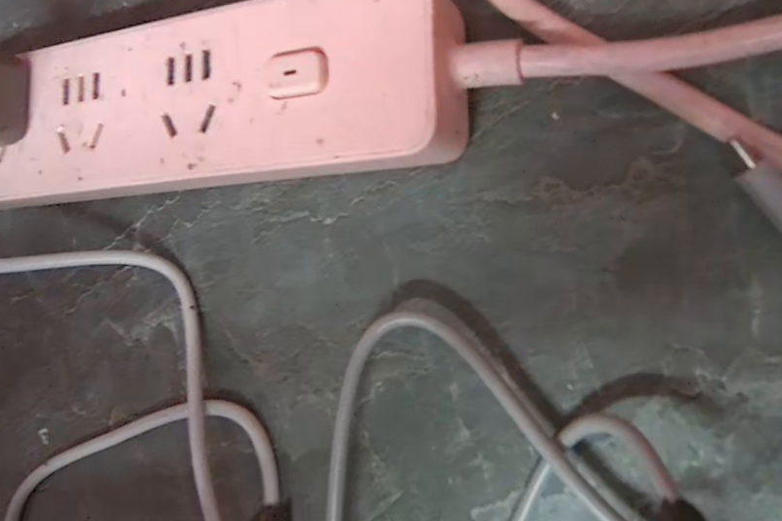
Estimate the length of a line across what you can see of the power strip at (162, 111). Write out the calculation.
Physical size ≈ 4.6 cm
Opposite edges: (153, 22), (170, 189)
Size in the image = √((170 − 153)² + (189 − 22)²) = 168 px
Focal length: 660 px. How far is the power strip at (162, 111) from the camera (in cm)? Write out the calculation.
Depth = focal length × physical size ÷ size in the image = 660 × 4.6 ÷ 168 = 18.1 cm
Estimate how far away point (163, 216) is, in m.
0.219
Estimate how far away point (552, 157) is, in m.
0.170
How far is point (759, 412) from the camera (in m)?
0.147
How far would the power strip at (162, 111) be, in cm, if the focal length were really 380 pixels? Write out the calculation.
Depth = focal length × physical size ÷ size in the image = 380 × 4.6 ÷ 168 = 10.4 cm
